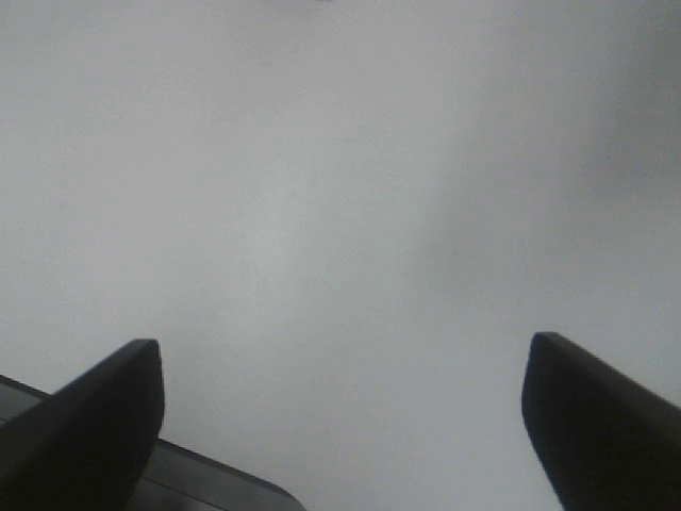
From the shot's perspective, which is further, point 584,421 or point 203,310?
point 203,310

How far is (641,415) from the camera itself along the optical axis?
0.083 metres

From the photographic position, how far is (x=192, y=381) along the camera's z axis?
1.193ft

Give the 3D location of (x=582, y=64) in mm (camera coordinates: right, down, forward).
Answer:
(133, -95, 296)

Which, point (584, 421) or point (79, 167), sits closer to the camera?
point (584, 421)

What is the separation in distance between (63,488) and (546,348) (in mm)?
89

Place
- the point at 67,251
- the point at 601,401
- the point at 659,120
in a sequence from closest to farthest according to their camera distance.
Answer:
1. the point at 601,401
2. the point at 659,120
3. the point at 67,251

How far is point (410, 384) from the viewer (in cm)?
34.0

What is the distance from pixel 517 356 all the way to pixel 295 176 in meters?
0.175

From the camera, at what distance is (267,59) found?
322 mm

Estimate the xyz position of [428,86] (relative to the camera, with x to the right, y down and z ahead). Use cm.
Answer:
(5.1, -8.7, 31.0)

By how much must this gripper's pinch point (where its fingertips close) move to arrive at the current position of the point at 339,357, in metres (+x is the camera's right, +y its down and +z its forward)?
(-0.001, 0.046, 0.224)

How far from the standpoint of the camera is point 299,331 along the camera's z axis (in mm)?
346

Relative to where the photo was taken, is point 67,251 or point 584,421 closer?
point 584,421

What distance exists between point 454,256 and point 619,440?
0.240m

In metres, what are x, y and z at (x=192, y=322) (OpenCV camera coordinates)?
(-0.099, 0.057, 0.357)

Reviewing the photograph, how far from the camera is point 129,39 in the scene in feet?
1.092

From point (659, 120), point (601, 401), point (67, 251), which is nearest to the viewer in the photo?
point (601, 401)

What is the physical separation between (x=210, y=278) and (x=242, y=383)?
0.074 m

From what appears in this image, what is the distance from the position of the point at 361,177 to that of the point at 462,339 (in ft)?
0.386

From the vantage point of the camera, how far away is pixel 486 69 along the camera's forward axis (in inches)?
11.96

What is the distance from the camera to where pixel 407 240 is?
32.6 cm

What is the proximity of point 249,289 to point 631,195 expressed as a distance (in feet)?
0.769

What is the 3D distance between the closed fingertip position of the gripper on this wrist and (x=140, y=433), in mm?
43

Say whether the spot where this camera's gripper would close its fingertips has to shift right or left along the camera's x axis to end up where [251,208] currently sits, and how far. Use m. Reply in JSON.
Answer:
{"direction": "left", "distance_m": 0.057}

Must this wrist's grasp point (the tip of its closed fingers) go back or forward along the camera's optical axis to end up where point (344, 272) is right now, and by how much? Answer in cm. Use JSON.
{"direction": "forward", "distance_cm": 21.5}

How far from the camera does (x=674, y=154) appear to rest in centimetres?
29.6
